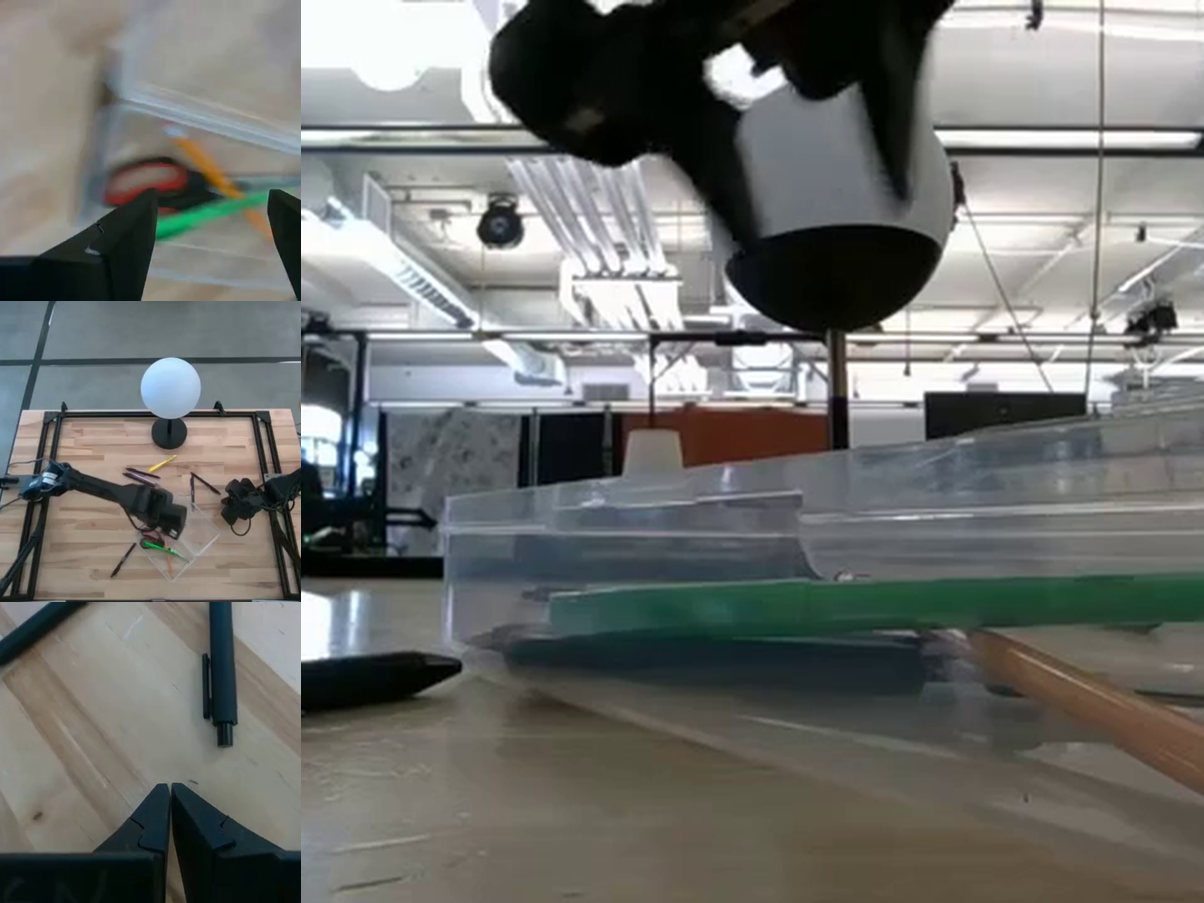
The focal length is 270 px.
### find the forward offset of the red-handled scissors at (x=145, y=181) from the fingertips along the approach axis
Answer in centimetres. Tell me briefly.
About 11.3 cm, forward only.

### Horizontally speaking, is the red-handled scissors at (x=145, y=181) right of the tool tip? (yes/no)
No.

